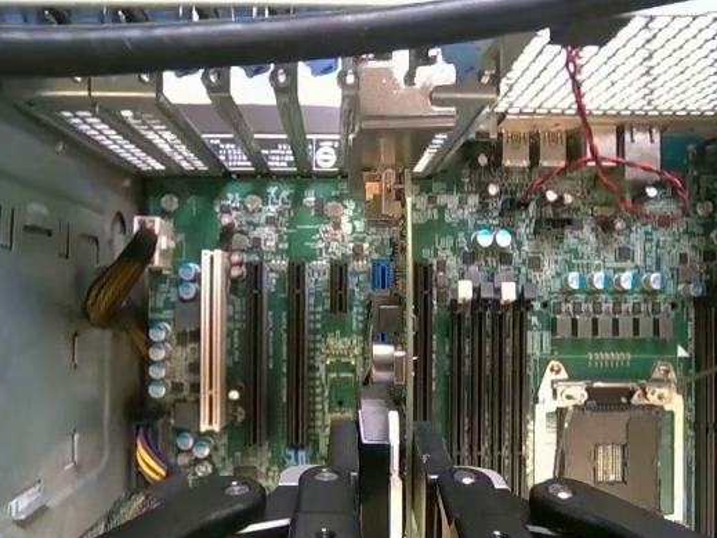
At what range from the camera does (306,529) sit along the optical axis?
0.286 feet

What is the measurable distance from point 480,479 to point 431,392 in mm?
159

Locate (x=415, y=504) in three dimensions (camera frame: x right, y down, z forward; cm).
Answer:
(1.4, 5.7, 13.1)

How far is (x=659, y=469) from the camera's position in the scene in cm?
27.2

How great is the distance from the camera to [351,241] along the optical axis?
27.4cm

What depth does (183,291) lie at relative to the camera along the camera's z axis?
0.261m

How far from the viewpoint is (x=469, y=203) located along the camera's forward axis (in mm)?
278

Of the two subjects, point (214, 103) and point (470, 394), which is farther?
point (470, 394)

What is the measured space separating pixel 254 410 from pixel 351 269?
0.274ft

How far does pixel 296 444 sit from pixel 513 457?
0.108 meters

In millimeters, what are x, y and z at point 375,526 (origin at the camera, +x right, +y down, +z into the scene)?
(4, 65, 134)

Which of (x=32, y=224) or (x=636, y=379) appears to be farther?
(x=636, y=379)

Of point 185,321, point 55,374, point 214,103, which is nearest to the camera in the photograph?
point 214,103

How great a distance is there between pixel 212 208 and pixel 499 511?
21.5 centimetres

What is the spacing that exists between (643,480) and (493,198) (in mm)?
160

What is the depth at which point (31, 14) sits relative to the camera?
144 millimetres

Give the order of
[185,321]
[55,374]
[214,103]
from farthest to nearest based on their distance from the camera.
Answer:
1. [185,321]
2. [55,374]
3. [214,103]

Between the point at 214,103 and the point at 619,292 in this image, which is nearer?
the point at 214,103

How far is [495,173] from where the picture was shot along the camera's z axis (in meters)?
0.278

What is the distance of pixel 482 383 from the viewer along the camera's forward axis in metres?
0.269

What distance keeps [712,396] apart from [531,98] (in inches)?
7.10

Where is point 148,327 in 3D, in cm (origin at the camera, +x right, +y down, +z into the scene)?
(-10.4, 2.9, 26.6)

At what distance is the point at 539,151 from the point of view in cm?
26.3
